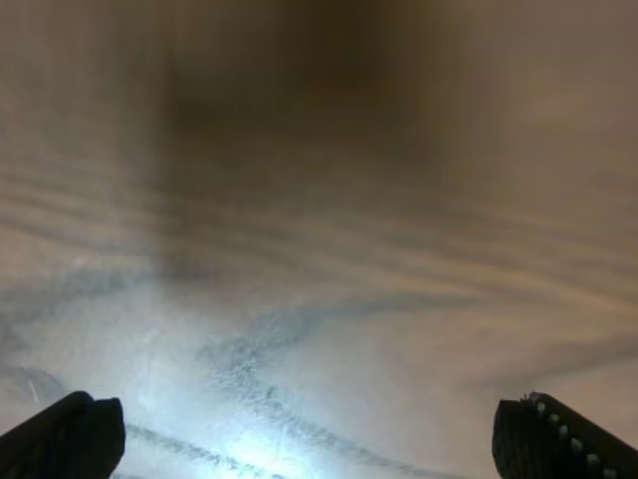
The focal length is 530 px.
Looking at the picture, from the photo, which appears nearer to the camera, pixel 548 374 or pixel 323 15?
pixel 323 15

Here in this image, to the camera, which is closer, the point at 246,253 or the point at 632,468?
the point at 632,468

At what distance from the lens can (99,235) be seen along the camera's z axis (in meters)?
0.185

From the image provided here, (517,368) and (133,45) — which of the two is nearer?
(133,45)

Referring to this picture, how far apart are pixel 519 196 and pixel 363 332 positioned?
0.263 ft

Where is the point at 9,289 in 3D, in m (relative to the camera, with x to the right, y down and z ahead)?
(-0.108, 0.017, 0.182)

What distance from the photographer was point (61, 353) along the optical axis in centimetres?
18.7

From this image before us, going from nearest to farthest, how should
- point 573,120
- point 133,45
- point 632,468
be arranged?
point 632,468 → point 133,45 → point 573,120

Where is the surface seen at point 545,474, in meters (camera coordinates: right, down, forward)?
(0.038, 0.039, 0.089)

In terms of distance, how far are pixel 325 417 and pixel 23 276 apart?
4.72 inches

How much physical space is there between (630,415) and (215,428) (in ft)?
0.556

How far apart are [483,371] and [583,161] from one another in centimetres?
9.1

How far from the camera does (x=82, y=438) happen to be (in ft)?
0.295

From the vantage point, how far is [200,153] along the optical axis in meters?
0.189

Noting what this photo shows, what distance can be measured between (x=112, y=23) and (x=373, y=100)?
9.5 cm

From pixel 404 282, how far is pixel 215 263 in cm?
7.1

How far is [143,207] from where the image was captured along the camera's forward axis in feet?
0.613

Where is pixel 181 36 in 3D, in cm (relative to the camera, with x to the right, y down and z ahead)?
(-4.8, -7.1, 18.5)

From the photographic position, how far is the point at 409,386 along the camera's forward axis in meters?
0.206

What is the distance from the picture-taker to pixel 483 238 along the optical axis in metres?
0.206

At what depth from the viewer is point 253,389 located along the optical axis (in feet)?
0.648

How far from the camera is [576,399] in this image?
0.712ft

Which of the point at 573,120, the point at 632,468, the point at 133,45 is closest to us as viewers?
the point at 632,468
